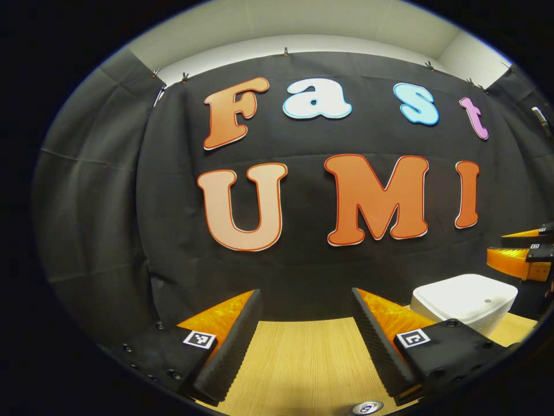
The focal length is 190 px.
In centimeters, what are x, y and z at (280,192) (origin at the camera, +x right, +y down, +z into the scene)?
(1.0, -5.1, 53.8)

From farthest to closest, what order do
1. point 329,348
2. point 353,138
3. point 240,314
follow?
point 353,138
point 329,348
point 240,314

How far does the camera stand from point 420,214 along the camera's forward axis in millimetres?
451

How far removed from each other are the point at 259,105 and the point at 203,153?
0.276m

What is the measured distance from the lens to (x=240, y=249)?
1.810 ft

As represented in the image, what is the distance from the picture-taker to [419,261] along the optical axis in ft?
1.456

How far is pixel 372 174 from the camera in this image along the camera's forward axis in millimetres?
490

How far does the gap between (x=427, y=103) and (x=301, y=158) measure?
1.915ft

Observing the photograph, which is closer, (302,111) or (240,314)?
(240,314)

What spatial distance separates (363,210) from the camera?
0.492 m

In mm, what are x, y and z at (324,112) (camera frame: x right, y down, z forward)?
(146, -365, 526)

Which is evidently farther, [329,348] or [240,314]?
[329,348]

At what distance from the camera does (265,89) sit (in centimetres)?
56.7

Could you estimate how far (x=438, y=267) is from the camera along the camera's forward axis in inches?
16.67

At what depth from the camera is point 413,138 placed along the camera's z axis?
45.4 cm

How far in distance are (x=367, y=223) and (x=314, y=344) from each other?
1.466 feet

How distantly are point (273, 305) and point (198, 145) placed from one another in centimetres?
67.9

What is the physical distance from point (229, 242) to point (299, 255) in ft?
0.724

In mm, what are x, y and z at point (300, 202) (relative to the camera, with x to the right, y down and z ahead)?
(67, -18, 527)

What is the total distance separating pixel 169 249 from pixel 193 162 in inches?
13.84

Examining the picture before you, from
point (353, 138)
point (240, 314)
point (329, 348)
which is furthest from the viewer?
point (353, 138)

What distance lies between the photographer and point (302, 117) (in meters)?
0.538

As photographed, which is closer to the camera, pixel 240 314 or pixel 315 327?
pixel 240 314
